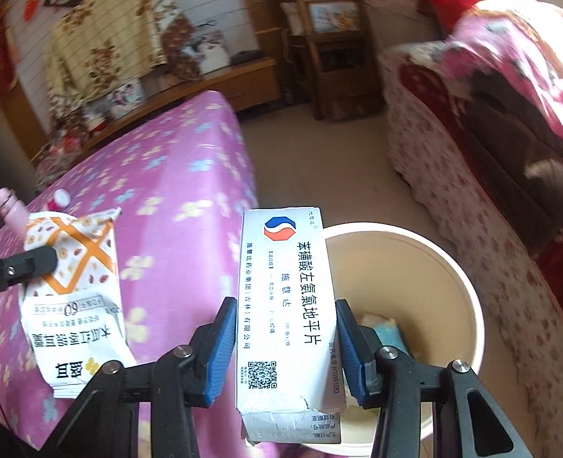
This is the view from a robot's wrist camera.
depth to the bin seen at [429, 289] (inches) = 11
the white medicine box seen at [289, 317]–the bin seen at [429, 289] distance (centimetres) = 27
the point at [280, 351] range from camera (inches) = 4
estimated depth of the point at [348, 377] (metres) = 0.08
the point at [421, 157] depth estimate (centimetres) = 63
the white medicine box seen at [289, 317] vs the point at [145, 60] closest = white medicine box seen at [289, 317]
